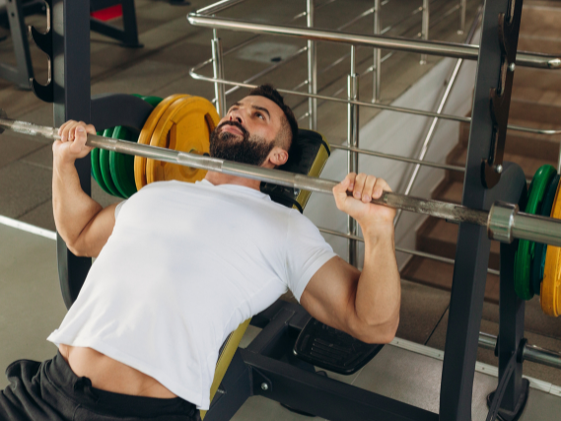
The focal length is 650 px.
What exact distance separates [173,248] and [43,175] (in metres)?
1.99

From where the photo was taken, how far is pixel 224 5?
221cm

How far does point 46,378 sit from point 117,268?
0.94 ft

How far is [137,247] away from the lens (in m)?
1.41

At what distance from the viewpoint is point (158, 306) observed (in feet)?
4.35

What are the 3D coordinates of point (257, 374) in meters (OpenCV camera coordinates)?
(-0.06, 0.44, 1.72)

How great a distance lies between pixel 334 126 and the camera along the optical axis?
335 centimetres

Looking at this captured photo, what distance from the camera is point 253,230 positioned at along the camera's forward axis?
1.44 meters

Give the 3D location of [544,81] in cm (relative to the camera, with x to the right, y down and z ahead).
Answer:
(176, -86, 437)

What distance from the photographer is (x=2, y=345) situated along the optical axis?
2.01 metres

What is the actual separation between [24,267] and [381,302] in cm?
160

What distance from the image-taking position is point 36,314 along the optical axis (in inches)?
84.9

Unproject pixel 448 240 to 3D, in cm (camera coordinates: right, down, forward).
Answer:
(104, 18, 406)

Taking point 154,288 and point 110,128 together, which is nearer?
point 154,288

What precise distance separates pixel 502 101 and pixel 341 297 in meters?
0.51

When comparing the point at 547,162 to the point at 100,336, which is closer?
the point at 100,336

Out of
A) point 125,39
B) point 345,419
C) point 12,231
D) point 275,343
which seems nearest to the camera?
point 345,419

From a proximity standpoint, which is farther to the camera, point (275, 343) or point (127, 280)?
point (275, 343)

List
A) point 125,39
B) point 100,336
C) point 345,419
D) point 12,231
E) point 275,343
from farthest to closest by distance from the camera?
1. point 125,39
2. point 12,231
3. point 275,343
4. point 345,419
5. point 100,336

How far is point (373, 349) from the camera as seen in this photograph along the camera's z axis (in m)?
1.74

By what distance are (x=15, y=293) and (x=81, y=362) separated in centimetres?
103

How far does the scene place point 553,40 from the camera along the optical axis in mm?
4405

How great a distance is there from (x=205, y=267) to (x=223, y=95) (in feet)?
4.33
